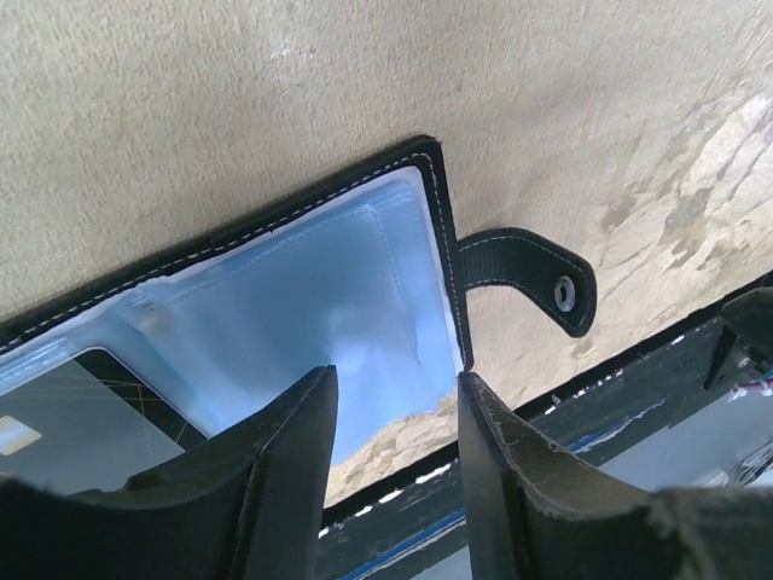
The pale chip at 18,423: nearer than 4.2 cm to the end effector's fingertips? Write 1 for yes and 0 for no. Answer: 0
